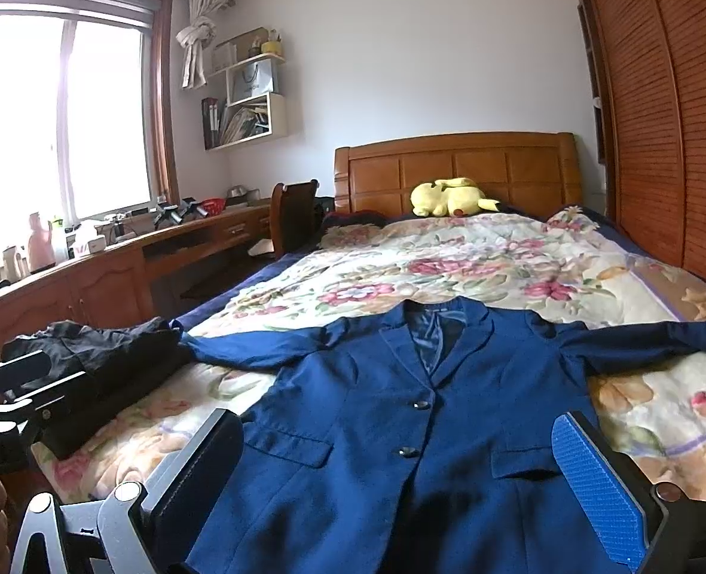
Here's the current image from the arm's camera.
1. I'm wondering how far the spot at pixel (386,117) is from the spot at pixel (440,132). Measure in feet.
1.1 feet
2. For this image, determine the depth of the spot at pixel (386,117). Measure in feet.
6.6 feet
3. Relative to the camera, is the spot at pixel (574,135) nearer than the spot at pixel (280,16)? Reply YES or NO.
YES
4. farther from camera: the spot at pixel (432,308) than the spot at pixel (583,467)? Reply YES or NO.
YES
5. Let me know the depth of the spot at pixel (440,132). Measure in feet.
6.3 feet
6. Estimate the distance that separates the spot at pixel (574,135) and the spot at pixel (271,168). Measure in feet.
6.2 feet
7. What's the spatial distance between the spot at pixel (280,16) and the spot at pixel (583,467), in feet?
9.0 feet
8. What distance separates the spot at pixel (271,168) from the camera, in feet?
7.6 feet
